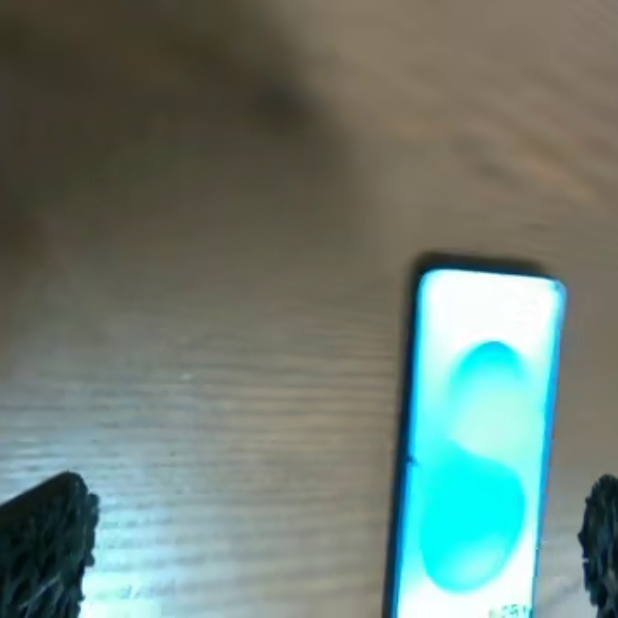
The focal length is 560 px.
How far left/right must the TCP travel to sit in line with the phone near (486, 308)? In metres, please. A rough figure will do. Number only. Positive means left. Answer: -0.06
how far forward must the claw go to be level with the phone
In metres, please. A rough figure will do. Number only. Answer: 0.13
